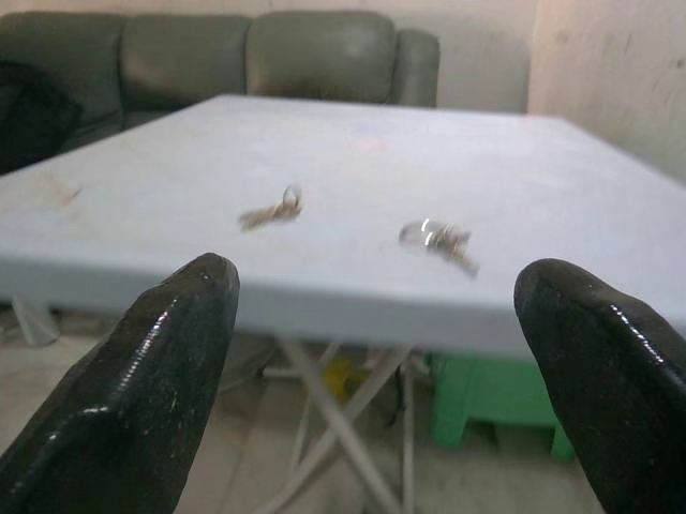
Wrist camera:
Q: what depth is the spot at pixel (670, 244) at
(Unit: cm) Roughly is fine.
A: 34 cm
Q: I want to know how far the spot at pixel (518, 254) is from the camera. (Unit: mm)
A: 311 mm
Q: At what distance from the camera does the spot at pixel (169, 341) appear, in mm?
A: 66 mm
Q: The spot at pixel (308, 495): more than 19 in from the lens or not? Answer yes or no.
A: yes
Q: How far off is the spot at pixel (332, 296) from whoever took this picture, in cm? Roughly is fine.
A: 27 cm
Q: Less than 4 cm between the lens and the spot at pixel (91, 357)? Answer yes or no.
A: no
